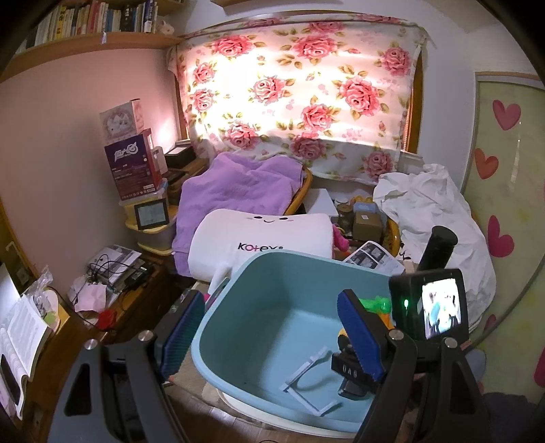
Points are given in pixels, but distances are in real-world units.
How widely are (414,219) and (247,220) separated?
69.6cm

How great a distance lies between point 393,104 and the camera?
0.779 metres

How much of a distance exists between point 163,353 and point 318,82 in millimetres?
1190

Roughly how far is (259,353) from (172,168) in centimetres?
124.8

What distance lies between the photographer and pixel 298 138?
106.5 cm

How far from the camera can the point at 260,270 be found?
1.208 feet

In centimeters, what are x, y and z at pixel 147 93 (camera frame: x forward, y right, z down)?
(91.4, -75.2, -88.5)

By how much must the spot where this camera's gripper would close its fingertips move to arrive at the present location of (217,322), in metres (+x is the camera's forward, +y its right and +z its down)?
(0.142, -0.073, 0.087)

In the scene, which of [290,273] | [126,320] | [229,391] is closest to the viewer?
[229,391]

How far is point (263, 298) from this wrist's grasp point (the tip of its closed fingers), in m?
0.286

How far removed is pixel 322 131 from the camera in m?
1.003

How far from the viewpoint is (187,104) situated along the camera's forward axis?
109.9cm

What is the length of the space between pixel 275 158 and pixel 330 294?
84.4cm

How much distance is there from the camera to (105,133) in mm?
655

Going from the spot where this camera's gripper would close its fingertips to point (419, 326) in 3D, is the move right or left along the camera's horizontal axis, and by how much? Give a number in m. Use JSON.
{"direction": "right", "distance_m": 0.109}

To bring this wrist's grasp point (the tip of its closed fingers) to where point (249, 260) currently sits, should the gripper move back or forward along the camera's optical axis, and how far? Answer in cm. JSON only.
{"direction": "forward", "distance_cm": 22.0}

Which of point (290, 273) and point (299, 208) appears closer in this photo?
point (290, 273)

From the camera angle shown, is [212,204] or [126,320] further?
[212,204]

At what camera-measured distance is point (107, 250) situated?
867mm

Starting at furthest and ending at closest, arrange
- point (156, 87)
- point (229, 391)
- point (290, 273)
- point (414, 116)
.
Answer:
point (156, 87) > point (414, 116) > point (290, 273) > point (229, 391)

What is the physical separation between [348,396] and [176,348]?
33.8 centimetres

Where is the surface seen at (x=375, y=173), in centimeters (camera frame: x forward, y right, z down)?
(102.9, 59.7, -34.7)

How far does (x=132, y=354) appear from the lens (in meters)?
0.059

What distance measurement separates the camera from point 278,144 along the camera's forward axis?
1.117 metres

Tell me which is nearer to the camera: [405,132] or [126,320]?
[126,320]

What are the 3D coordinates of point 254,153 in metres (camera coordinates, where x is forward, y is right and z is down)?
(1.155, -0.082, -0.480)

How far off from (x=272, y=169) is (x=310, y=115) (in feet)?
1.221
